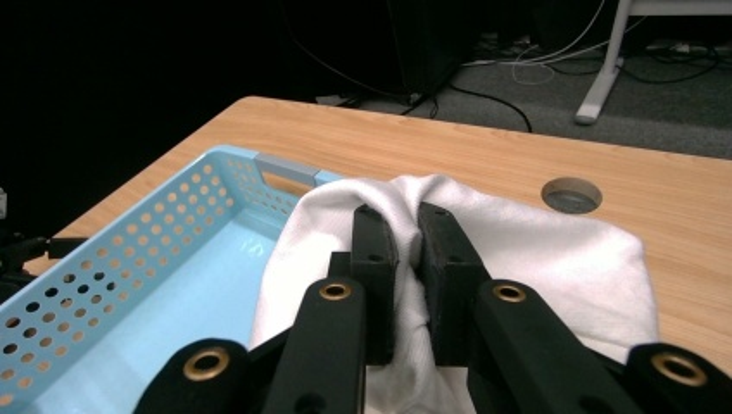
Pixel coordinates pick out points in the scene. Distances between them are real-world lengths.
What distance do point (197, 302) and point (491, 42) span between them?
6.595 ft

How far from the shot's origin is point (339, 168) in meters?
0.451

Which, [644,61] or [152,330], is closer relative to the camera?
[152,330]

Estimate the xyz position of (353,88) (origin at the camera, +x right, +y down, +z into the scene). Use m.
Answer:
(-0.054, -0.519, 1.649)

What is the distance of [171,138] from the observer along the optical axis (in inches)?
46.62

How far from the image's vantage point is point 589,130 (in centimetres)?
134.1

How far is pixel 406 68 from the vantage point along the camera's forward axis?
1500 mm

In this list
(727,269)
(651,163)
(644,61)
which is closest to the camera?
(727,269)

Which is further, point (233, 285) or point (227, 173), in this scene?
point (227, 173)

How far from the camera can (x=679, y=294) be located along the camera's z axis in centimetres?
25.9

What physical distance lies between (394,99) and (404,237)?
171.7 cm

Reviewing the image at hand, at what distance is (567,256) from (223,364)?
120mm

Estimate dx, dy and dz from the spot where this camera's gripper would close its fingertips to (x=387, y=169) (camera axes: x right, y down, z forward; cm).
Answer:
(1.6, -4.8, 31.5)

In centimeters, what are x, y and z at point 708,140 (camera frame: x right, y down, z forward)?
(109.2, -21.1, 118.6)

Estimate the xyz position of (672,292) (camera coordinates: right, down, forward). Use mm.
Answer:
(215, 60, 261)

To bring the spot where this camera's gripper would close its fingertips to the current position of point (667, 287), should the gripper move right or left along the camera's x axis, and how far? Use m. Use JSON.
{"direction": "right", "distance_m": 0.206}

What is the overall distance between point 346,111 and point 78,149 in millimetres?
848

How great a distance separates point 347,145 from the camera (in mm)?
481

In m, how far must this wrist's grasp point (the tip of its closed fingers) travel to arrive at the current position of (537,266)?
0.057

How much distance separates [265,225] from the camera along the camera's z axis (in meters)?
0.403

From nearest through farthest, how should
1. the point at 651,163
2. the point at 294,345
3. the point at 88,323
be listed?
1. the point at 294,345
2. the point at 88,323
3. the point at 651,163

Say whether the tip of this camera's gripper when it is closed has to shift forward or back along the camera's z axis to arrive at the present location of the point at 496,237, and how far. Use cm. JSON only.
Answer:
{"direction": "forward", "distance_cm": 2.1}

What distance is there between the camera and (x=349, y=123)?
1.700ft

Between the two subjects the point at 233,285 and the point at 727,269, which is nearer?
the point at 727,269

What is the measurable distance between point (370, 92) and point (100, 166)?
1058 mm

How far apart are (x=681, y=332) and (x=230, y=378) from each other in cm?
29.8

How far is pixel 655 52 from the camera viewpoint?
62.89 inches
